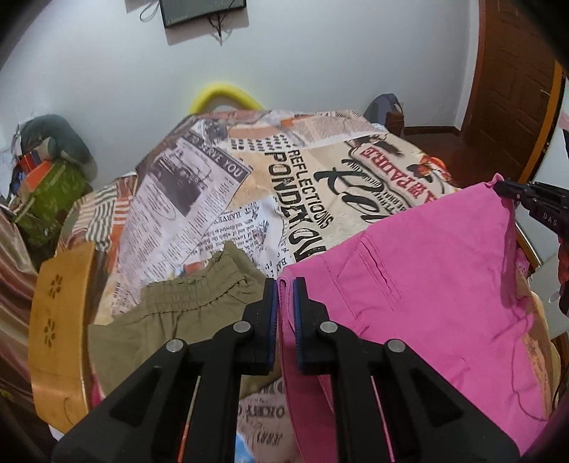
In camera coordinates, the pink pants near x=419, y=285 has a depth of 11 cm.
From where the picture was taken, the newspaper-print cover near x=249, y=185 is about 36 cm away.
Between pixel x=313, y=320 and pixel x=126, y=322, the one closer to the camera is pixel x=313, y=320.
Of pixel x=148, y=251 and pixel x=290, y=73, the shallower in depth is pixel x=148, y=251.
Pixel x=187, y=178 is at a depth of 38 cm.
Relative to the camera, pixel x=160, y=160 sits at a depth of 41 cm.
The direct distance between the newspaper-print cover near x=249, y=185 and the pink pants near x=419, y=285 works out to 31 cm.
In this image, the depth of pixel x=138, y=157 is roughly 109 cm.
